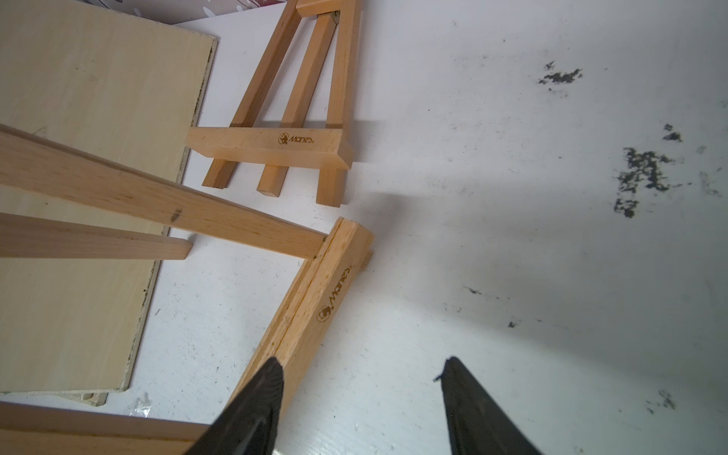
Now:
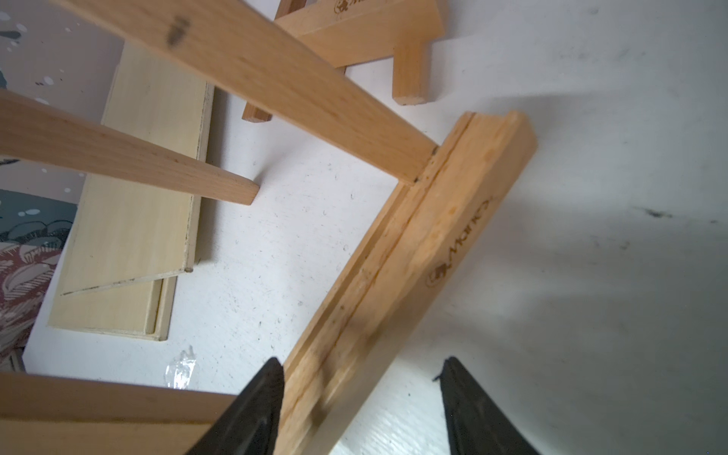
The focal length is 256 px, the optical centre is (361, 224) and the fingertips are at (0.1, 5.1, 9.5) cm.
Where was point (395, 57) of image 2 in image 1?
[319, 175]
